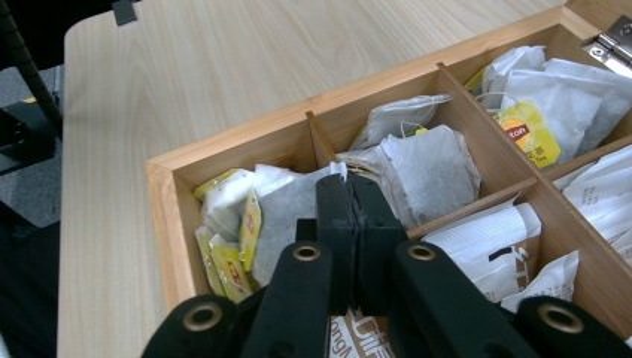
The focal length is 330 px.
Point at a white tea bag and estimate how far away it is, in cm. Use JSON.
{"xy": [407, 114], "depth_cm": 15.1}
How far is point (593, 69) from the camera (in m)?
0.15
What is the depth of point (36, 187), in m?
1.04
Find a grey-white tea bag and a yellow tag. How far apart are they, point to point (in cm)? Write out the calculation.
Grey-white tea bag: at (562, 94), depth ≈ 14.7 cm
Yellow tag: at (520, 121), depth ≈ 14.9 cm
Gap in the image plane ≈ 2.1 cm
Depth gap = 14.9 − 14.7 = 0.2 cm
Straight-line distance = √(gap in the image plane² + depth gap²) = √(2.1² + 0.2²) = 2.1 cm
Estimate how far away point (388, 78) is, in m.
0.16
